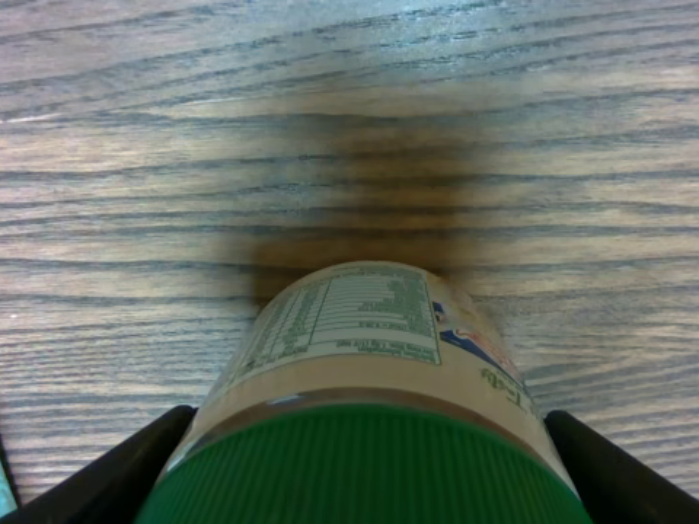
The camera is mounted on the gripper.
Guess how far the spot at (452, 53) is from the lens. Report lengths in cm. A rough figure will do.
Approx. 10 cm
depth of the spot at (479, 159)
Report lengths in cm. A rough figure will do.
Approx. 11 cm
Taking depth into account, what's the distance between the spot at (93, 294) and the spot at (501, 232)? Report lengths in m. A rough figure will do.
Approx. 0.10 m
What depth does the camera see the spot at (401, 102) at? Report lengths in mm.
Approx. 104 mm
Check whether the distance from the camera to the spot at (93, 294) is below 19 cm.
Yes
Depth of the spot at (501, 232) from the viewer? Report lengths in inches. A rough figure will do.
Approx. 4 in
